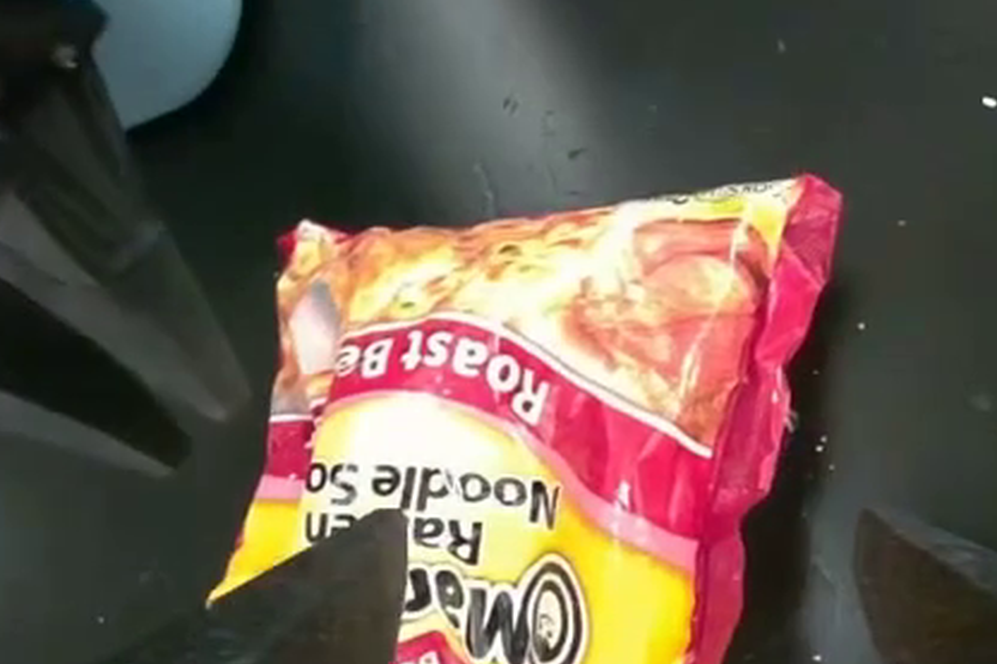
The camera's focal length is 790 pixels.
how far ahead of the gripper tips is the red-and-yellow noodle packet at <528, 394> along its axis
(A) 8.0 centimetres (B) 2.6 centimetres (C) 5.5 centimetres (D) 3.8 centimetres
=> (D) 3.8 centimetres
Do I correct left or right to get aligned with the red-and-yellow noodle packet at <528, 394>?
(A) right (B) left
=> (B) left
